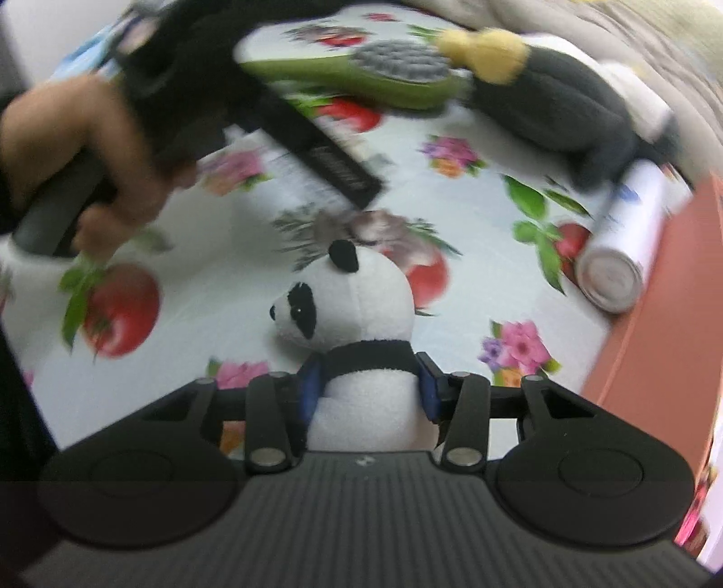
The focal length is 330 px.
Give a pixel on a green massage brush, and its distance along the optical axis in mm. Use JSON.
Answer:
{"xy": [362, 77], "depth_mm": 284}

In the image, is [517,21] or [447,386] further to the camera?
[517,21]

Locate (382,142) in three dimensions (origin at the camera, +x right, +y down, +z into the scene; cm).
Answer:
(1.4, -12.1, 28.0)

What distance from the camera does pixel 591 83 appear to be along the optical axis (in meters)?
0.199

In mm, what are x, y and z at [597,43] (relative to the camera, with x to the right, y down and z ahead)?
(377, -385, 345)

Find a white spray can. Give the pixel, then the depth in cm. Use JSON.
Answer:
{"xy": [628, 244], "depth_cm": 19.2}

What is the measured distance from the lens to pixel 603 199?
0.949 feet

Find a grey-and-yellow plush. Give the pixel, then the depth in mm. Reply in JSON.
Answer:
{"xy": [556, 104], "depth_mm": 213}

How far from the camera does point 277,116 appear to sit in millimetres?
137

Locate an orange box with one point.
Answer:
(669,299)

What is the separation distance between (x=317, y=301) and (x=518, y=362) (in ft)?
0.477

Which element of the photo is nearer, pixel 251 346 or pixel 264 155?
pixel 251 346

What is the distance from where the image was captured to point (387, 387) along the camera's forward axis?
10.3cm

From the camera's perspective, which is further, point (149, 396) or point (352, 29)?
point (352, 29)

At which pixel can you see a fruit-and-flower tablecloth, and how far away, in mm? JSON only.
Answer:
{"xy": [217, 290], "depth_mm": 199}

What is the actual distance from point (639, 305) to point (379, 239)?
0.679 ft

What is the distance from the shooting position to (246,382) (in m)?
0.174

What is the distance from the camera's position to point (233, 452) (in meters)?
0.147

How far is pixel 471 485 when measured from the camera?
0.157 feet

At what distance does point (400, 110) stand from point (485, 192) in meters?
0.123

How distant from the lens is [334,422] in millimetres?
96

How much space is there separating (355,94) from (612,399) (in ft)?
1.139

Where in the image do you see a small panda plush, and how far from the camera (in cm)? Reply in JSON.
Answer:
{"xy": [357, 312], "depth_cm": 12.0}
